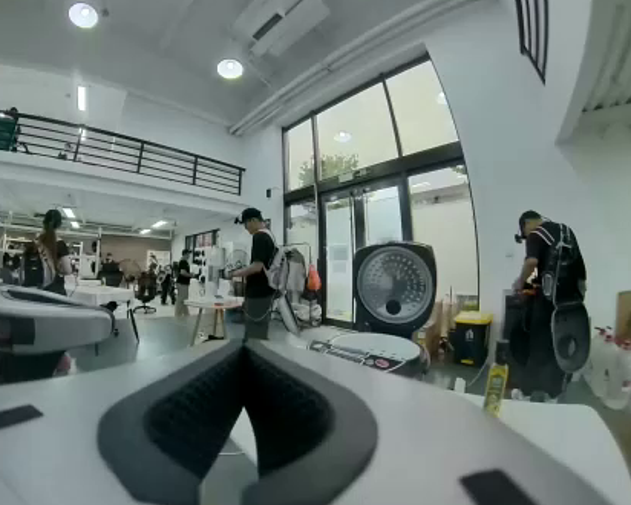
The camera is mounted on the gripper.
Q: What's the range from the camera to the spot at pixel (412, 326)?
A: 4 ft
B: 7 ft
C: 2 ft
A: C
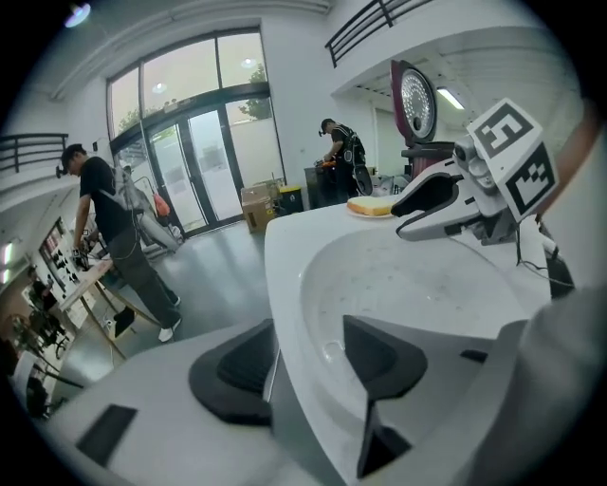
Q: What's the range from the camera to the spot at pixel (363, 151)?
A: 4 ft
B: 6 ft
A: B
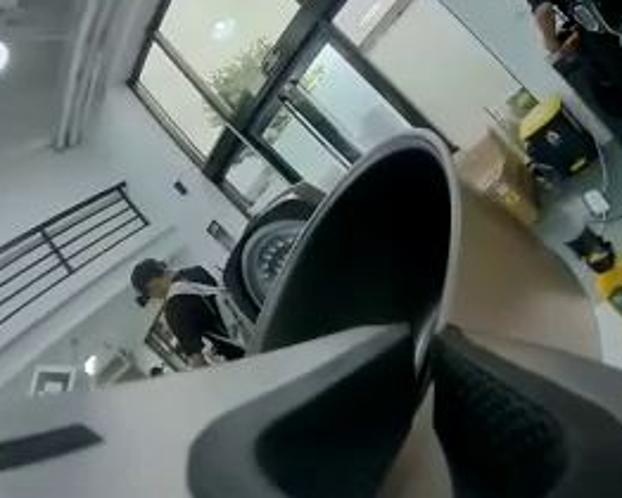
Q: What's the range from the camera to the spot at pixel (269, 171)?
A: 9 ft
B: 15 ft
A: B
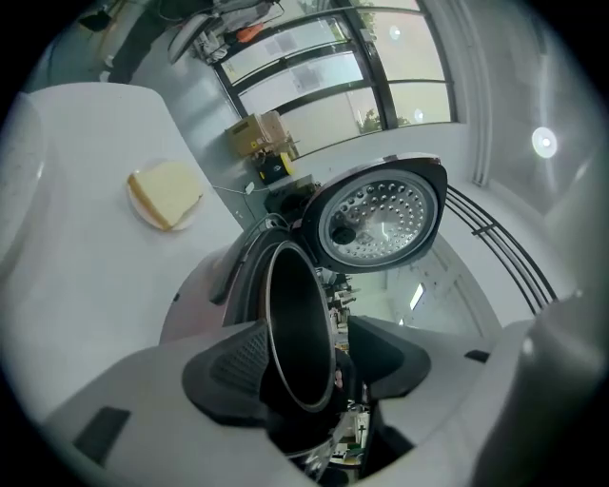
Q: What's the range from the camera to the spot at pixel (411, 134)?
A: 7 ft
B: 1 ft
C: 4 ft
D: 2 ft
A: A
